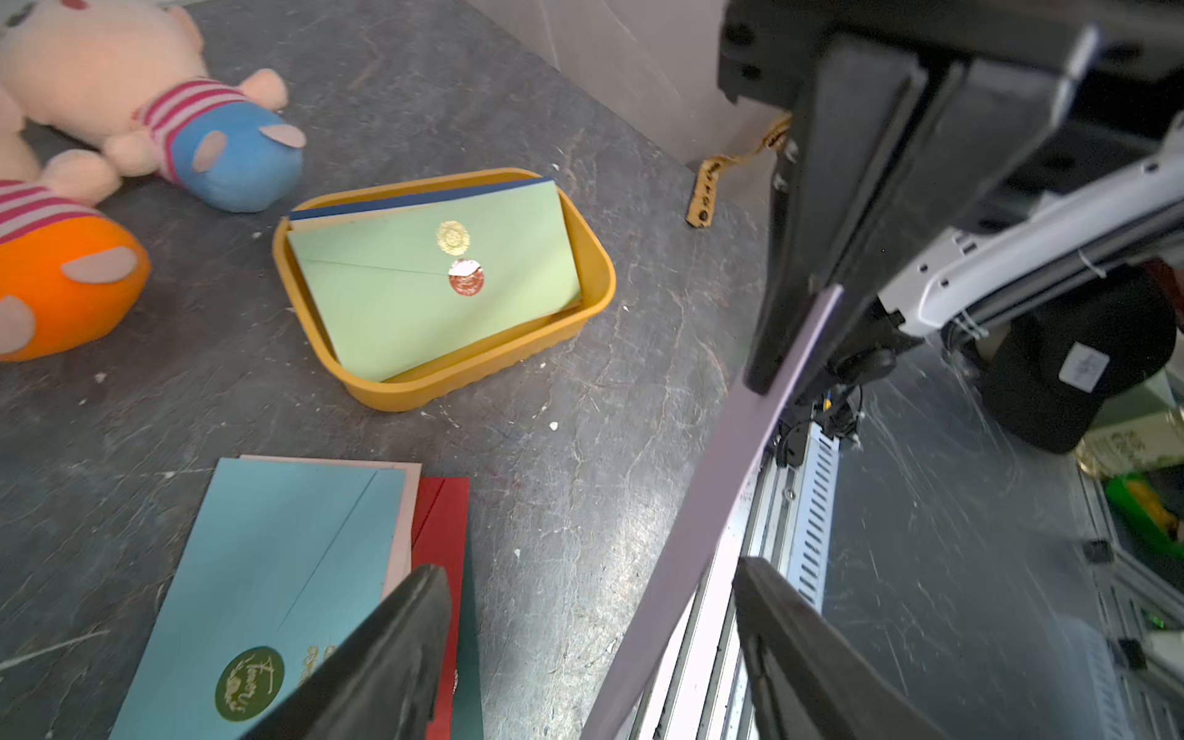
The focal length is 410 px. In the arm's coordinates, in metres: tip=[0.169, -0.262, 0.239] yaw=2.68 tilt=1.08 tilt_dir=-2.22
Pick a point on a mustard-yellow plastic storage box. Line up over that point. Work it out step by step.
Mustard-yellow plastic storage box: pixel (411, 391)
Spot straight below the gripper: (475, 625)
Offset right in the image ≈ -0.066 m
Offset up in the image ≈ 0.122 m
Image right, in the arm's axes = (cos(yaw), sin(yaw)) = (cos(2.68), sin(2.68)) = (-0.895, 0.445)
Image up, in the arm's axes = (-sin(yaw), cos(yaw)) = (-0.445, -0.895)
Move = offset right * image right + offset up * image up = -0.066 * (-0.895, 0.445) + 0.122 * (-0.445, -0.895) = (0.005, -0.139) m
Target = tip + move = (0.169, -0.262) + (0.005, -0.139) = (0.174, -0.401) m
Distance to move = sqrt(0.005^2 + (-0.139)^2) = 0.139 m
Lined up already (within 0.02 m)? 0.139 >= 0.02, so no
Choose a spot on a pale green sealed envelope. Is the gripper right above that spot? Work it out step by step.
Pale green sealed envelope: pixel (398, 300)
Spot straight below the gripper: (475, 625)
Offset right in the image ≈ -0.093 m
Offset up in the image ≈ 0.198 m
Image right, in the arm's axes = (cos(yaw), sin(yaw)) = (cos(2.68), sin(2.68)) = (-0.895, 0.445)
Image up, in the arm's axes = (-sin(yaw), cos(yaw)) = (-0.445, -0.895)
Move = offset right * image right + offset up * image up = -0.093 * (-0.895, 0.445) + 0.198 * (-0.445, -0.895) = (-0.005, -0.219) m
Target = tip + move = (0.169, -0.262) + (-0.005, -0.219) = (0.164, -0.481) m
Distance to move = sqrt((-0.005)^2 + (-0.219)^2) = 0.219 m
Lined up (within 0.02 m)? 0.219 >= 0.02, so no
